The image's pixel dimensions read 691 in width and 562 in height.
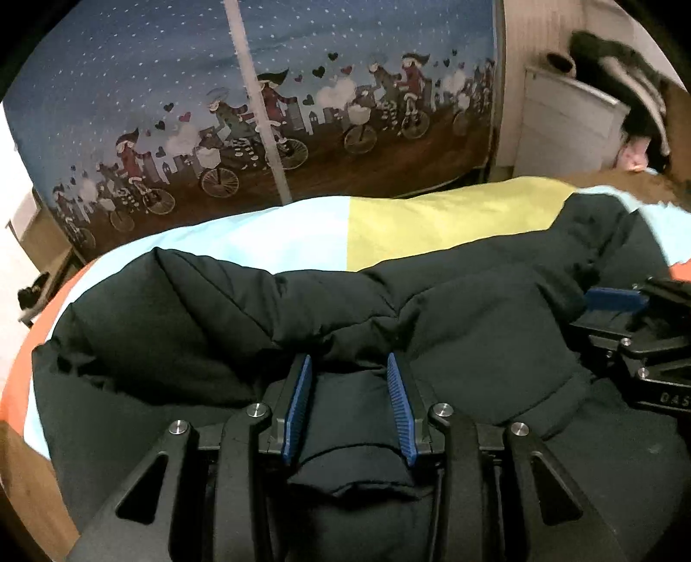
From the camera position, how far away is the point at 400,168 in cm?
71.7

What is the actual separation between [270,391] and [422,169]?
0.826 metres

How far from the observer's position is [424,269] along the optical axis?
0.125 metres

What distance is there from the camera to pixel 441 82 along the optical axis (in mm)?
534

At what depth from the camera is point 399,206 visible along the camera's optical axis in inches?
8.48

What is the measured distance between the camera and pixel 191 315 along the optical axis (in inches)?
4.00

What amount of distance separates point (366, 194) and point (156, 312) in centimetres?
73.2

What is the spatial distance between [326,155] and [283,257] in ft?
1.766

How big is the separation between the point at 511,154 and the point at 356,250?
111.9 centimetres

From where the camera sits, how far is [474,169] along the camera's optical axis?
33.72 inches

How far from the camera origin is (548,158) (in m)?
0.706

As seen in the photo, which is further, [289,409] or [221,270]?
[221,270]

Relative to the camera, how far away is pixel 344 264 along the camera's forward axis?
0.574 feet

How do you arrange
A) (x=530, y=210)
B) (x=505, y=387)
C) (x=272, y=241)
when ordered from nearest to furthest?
(x=505, y=387)
(x=272, y=241)
(x=530, y=210)

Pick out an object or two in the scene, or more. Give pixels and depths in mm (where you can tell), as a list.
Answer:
- large black padded jacket (432,310): 115 mm
- bed sheet (432,216): 208 mm
- white cabinet (561,124)
- white pole (265,129): 504 mm
- blue curtain (288,108): 485 mm

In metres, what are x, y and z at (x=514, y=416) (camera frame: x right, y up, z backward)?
(0.072, -0.054, -0.089)

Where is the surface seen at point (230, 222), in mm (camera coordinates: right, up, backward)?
(-110, 64, -224)

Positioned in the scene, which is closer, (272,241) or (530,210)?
(272,241)
